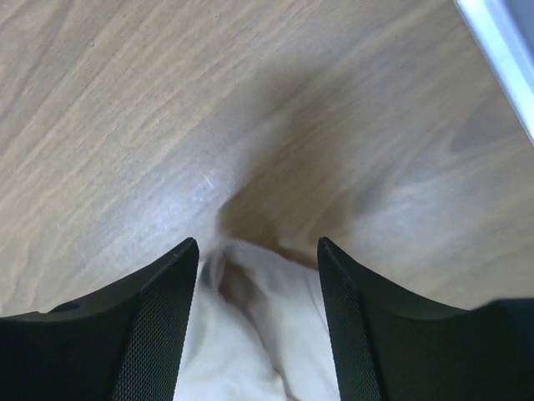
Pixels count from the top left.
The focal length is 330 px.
Measured at the fingertips, my distance to the cloth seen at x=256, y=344 is 7 centimeters.
